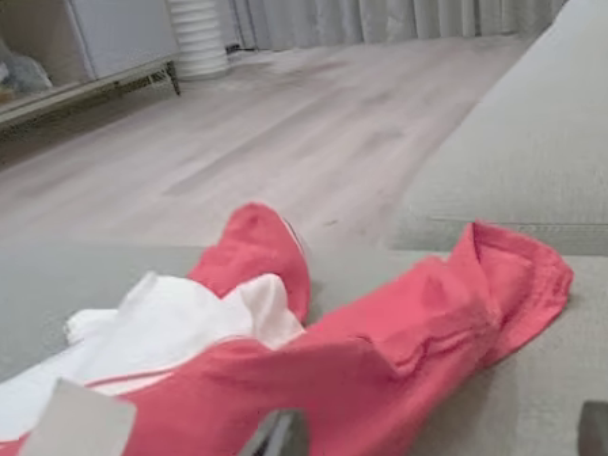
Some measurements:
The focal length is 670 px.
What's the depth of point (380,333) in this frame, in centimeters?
23.2 cm

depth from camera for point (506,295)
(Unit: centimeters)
29.6 cm

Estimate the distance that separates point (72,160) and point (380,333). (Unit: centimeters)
233.6 cm

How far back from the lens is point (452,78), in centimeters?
274.5 cm

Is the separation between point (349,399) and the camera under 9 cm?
no

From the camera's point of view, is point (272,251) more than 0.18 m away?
yes

